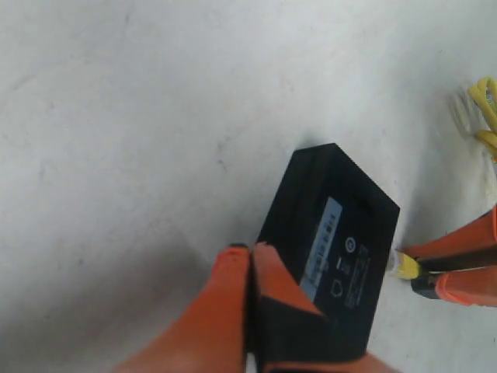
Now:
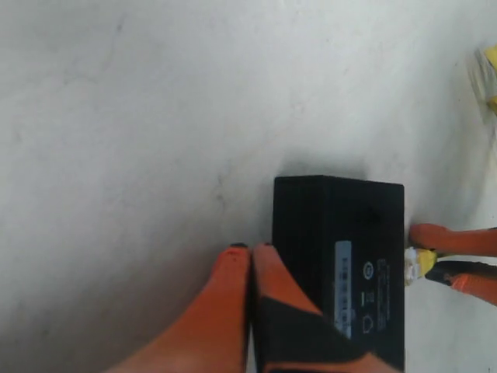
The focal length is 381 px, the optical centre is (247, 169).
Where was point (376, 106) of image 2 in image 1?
[363, 86]
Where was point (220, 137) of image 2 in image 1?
[219, 110]
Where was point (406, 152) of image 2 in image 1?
[396, 129]
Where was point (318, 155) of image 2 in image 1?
[308, 129]
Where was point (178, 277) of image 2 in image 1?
[187, 227]
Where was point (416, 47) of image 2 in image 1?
[400, 32]
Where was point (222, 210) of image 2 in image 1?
[223, 172]
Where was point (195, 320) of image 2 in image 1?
on the gripper
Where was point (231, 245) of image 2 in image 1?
on the gripper
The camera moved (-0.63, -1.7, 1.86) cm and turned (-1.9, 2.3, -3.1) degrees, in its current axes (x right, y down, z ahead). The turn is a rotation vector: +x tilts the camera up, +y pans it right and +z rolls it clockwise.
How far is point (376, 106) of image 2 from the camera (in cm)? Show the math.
Same point in image 1: (363, 86)
Lens distortion: small
Without the rotation = (363, 86) rotated by (1.9, -2.3, 3.1) degrees = (352, 80)
Parallax in y = 80 − 106 = -26 px
Pixels from centre = 80 − 169 = -89 px
Depth = (focal length × move down − pixels from centre × move ahead) ÷ parallax = (381 × (-1.7) − (-89) × 1.86) ÷ (-26) = (-647.7 − (-165.54)) ÷ (-26) = -482.16 ÷ (-26) = 18.5 cm
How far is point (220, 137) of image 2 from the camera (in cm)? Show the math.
Same point in image 1: (219, 110)
Lens distortion: small
Without the rotation = (219, 110) rotated by (1.9, -2.3, 3.1) degrees = (207, 95)
Parallax in y = 95 − 137 = -42 px
Pixels from centre = 95 − 169 = -74 px
Depth = (focal length × move down − pixels from centre × move ahead) ÷ parallax = (381 × (-1.7) − (-74) × 1.86) ÷ (-42) = (-647.7 − (-137.64)) ÷ (-42) = -510.06 ÷ (-42) = 12.1 cm
